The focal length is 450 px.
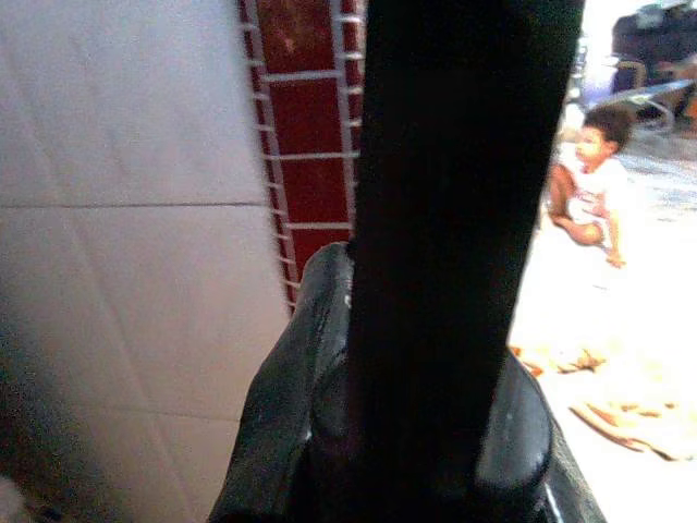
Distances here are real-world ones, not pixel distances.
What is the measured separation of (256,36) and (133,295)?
25.9cm

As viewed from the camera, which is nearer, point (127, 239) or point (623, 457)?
point (127, 239)

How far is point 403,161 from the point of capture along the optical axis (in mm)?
53

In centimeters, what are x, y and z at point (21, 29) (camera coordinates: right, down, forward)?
(-22.1, -15.2, 29.9)

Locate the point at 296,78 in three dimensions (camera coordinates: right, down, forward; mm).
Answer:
(-35, -114, 283)

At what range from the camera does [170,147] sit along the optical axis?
32.3 centimetres

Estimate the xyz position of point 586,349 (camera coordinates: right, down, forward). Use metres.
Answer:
(0.620, 0.241, 1.173)

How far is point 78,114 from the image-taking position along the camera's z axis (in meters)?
0.32

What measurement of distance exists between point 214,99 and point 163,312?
0.21m

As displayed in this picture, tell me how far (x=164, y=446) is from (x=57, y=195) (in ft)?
1.02

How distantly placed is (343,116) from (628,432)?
103.0cm

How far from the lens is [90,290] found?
41.4cm

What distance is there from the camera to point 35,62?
30.9 centimetres

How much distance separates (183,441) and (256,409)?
0.51m

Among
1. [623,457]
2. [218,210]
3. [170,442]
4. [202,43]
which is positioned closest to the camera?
[202,43]

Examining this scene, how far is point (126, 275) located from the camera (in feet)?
1.30

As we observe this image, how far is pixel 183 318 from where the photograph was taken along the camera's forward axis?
1.342 ft

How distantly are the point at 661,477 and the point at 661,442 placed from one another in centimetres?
7.9

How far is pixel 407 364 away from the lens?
0.185ft

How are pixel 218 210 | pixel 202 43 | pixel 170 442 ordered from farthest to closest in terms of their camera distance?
pixel 170 442 → pixel 218 210 → pixel 202 43

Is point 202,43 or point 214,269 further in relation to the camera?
point 214,269

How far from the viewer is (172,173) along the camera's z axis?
1.096 ft

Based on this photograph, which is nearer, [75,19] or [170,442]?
[75,19]
